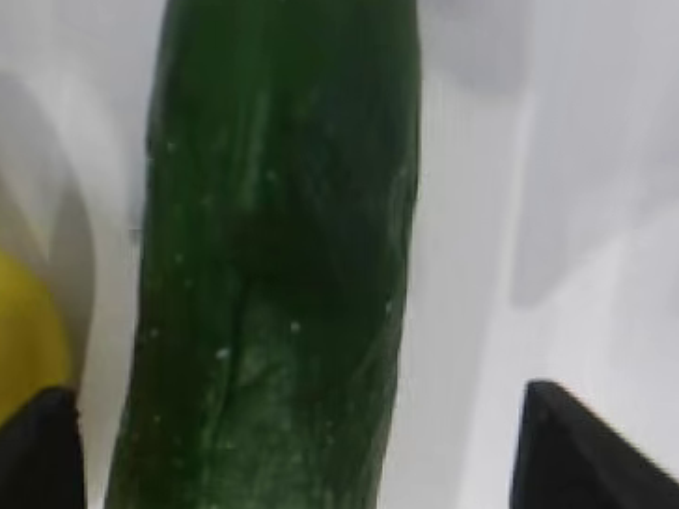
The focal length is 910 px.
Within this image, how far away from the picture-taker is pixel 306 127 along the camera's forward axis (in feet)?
0.37

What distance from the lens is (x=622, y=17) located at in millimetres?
146

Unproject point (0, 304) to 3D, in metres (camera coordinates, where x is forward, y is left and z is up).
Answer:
(0.146, 0.055, -0.008)

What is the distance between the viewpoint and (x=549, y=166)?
15.3cm

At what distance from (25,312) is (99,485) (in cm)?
4.7

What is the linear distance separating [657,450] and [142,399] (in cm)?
9.1

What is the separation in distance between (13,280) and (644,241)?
0.10 meters

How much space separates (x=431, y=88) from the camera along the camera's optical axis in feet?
0.50

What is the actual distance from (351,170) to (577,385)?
0.07 meters

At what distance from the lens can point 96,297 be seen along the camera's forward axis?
0.17 meters

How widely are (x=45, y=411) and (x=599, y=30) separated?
10.1 centimetres

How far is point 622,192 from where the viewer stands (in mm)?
153

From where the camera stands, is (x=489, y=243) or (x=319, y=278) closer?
(x=319, y=278)

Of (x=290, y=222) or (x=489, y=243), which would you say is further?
(x=489, y=243)

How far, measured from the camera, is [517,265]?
158 millimetres

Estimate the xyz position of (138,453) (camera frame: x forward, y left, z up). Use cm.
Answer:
(13.2, 2.9, -2.9)

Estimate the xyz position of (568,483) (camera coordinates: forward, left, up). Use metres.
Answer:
(0.098, -0.024, -0.024)

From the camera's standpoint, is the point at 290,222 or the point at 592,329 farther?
the point at 592,329

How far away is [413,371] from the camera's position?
6.49 inches

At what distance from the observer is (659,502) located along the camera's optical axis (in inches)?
3.52

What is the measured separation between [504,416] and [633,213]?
0.04 meters
